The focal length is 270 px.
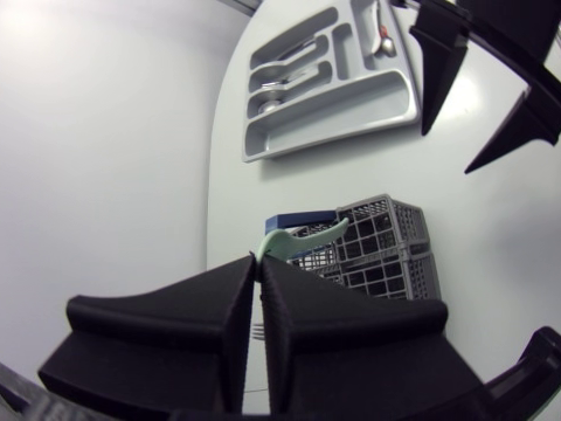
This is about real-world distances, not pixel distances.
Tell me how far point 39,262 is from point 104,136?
37.8 centimetres

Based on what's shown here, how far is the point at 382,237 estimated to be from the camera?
9.66 inches

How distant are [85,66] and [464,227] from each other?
0.930m

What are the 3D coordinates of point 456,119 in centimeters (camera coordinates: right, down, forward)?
(23.8, -11.4, 28.2)

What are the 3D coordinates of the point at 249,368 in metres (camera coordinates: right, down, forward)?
(-0.066, 0.386, 0.558)

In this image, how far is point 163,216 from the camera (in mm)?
681

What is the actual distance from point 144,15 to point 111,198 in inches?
25.43

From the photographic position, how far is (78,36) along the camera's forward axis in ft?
1.617

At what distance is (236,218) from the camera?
0.639m

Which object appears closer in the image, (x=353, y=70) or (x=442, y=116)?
(x=442, y=116)

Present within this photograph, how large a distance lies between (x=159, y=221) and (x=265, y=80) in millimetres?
463

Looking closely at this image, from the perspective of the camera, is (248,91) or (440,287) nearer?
(440,287)

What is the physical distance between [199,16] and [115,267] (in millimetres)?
933

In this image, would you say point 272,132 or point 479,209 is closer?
point 479,209

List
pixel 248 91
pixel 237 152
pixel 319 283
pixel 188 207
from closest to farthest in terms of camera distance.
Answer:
1. pixel 319 283
2. pixel 248 91
3. pixel 237 152
4. pixel 188 207

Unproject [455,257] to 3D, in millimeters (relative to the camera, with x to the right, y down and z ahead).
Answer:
(222, 63, 280)

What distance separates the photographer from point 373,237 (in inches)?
9.84

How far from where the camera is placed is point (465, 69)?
10.33 inches

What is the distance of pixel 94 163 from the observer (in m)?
0.554

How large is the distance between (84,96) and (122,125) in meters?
0.148

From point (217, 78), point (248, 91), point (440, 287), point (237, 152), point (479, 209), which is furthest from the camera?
point (217, 78)

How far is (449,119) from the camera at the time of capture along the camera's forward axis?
0.290m

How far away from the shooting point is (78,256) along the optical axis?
506 mm
